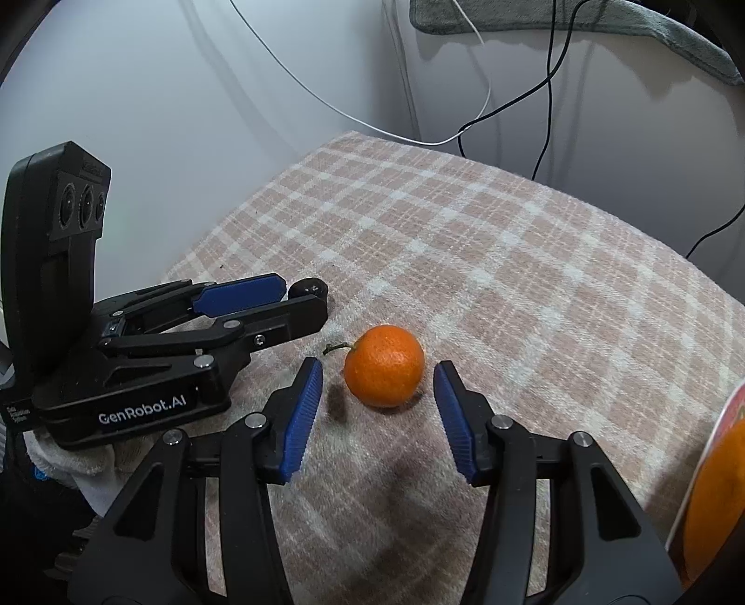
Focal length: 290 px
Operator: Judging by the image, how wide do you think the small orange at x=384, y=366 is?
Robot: About 3.2 centimeters across.
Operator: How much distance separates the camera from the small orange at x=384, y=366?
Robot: The small orange at x=384, y=366 sits about 11.3 centimeters away.
